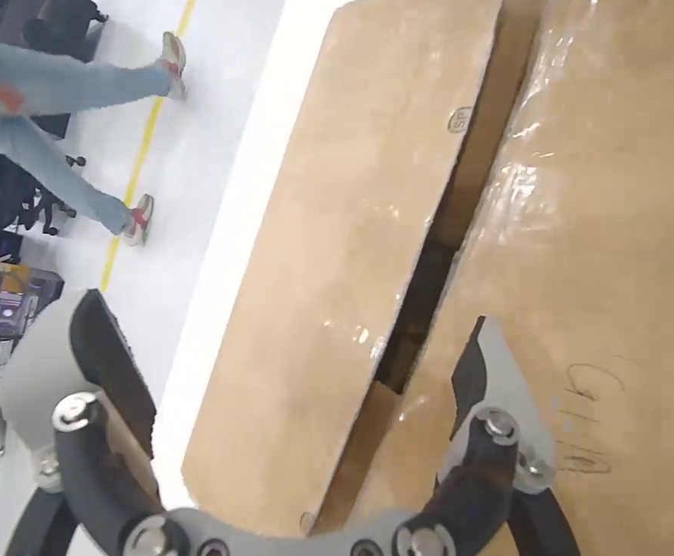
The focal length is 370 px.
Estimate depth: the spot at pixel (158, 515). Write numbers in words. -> six centimetres
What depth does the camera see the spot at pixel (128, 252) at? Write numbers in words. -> one hundred ninety-two centimetres
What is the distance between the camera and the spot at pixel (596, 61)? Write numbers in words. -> fourteen centimetres
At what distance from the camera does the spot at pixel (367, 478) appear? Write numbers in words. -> sixteen centimetres
